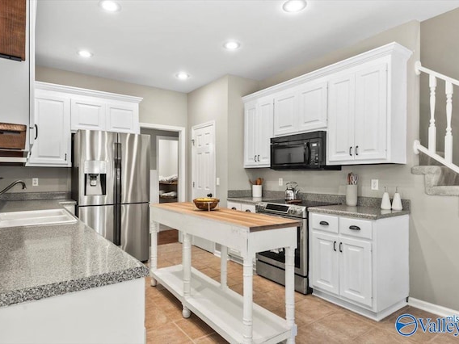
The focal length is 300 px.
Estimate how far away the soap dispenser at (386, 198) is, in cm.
293.0
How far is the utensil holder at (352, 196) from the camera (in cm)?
322.5
